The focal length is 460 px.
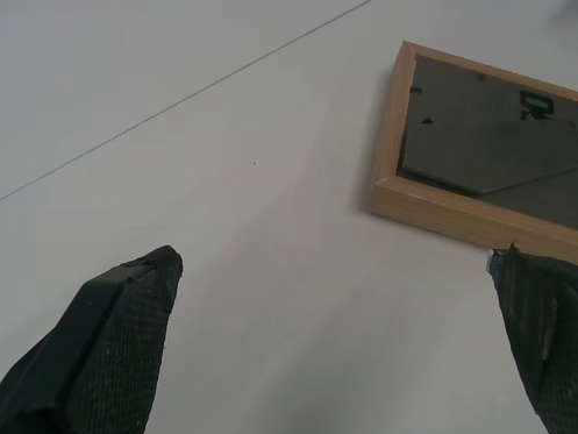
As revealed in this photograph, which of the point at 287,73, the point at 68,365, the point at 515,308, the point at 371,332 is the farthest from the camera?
the point at 287,73

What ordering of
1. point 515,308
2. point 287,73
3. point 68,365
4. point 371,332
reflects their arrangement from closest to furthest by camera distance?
1. point 68,365
2. point 515,308
3. point 371,332
4. point 287,73

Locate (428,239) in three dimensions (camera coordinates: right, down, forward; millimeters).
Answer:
(66, 11, 216)

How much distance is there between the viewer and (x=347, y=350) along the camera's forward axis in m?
0.179

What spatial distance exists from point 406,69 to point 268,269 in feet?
0.464

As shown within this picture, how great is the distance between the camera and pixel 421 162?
0.702 feet

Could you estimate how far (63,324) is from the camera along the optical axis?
0.067m

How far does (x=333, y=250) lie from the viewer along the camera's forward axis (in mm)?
208

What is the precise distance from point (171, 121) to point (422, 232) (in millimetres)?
142

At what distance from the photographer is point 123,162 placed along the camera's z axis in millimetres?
232

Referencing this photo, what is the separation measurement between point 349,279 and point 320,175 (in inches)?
2.40

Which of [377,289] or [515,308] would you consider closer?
[515,308]

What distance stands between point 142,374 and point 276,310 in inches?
4.28

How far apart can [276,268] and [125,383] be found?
128 mm

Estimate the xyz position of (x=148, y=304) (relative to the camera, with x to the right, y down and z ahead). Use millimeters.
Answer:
(-26, 16, 85)

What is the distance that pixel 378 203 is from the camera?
216 mm

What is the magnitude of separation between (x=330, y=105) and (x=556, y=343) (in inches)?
8.25

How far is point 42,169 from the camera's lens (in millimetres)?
229

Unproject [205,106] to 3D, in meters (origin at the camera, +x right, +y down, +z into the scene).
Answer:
(-0.046, -0.061, 0.254)

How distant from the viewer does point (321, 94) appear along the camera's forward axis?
269 mm

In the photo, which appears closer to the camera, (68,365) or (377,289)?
(68,365)

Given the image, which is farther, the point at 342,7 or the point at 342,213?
the point at 342,7

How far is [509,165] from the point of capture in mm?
219
